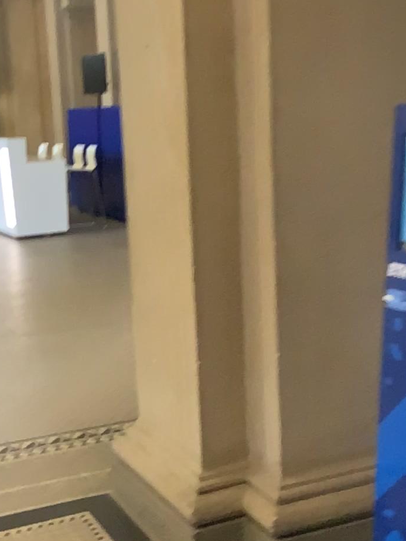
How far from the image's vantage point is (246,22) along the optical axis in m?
2.63

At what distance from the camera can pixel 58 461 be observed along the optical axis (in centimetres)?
381

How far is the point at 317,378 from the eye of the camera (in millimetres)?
2889

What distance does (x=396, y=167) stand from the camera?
248 cm

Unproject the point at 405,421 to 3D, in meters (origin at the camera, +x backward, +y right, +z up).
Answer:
(-2.49, 0.53, -0.40)

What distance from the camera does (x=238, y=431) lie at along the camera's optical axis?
293cm

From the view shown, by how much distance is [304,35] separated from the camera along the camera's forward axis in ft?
8.87

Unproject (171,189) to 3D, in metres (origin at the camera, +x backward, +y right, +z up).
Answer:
(-2.92, -0.10, 0.25)

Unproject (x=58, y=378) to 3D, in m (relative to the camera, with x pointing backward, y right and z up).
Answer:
(-4.86, -0.76, -0.57)

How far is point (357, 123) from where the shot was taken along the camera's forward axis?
2.79 metres

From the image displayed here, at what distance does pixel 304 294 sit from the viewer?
283cm

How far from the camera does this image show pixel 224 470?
2924 millimetres
